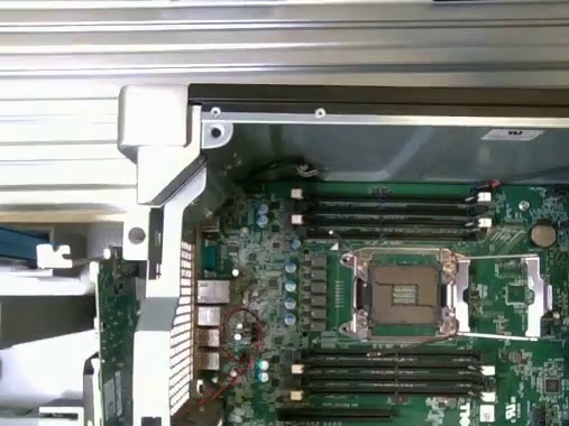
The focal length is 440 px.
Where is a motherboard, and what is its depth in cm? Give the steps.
Position in the image: (413, 307)
Edge pixels: (201, 344), (562, 355)
Size in pixels = √((562 - 201)² + (355 - 344)²) = 361 px
Physical size ≈ 29.0 cm
Depth = focal length · physical size / size in pixels = 440 · 29.0 / 361 = 35.3 cm
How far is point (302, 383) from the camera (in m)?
0.34
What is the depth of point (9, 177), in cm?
38.2
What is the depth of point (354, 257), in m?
0.36
